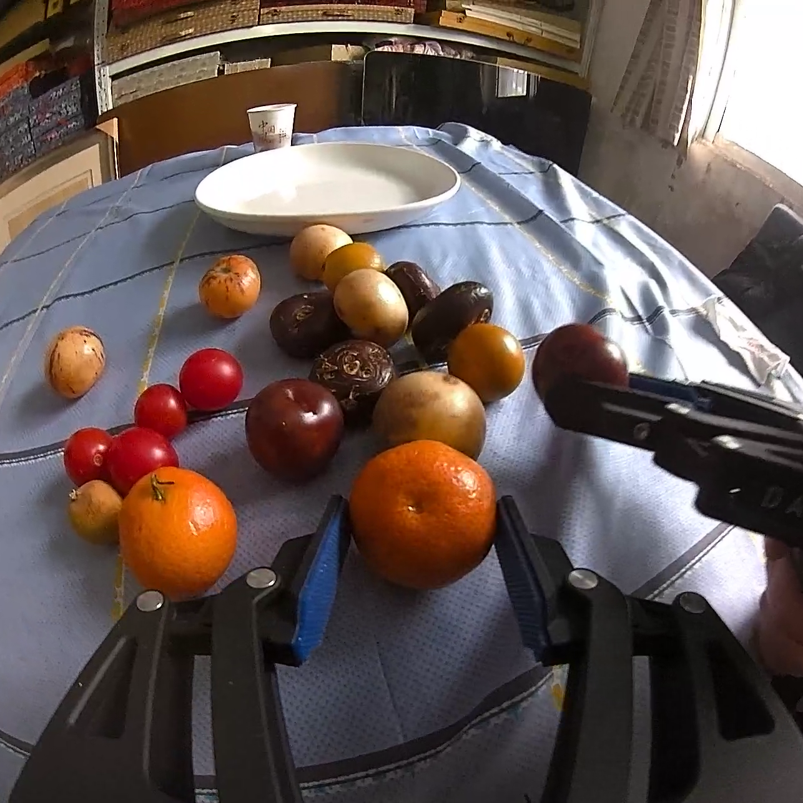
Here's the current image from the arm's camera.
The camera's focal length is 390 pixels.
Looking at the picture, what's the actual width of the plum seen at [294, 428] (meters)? around 0.039 m
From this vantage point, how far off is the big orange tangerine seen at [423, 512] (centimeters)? around 10.5 cm
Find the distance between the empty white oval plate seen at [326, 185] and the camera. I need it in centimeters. around 36.2 cm
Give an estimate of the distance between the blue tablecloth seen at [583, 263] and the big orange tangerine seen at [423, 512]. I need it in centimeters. around 29.3 cm
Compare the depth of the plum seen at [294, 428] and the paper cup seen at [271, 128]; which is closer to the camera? the plum
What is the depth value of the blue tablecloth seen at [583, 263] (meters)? around 0.303 m
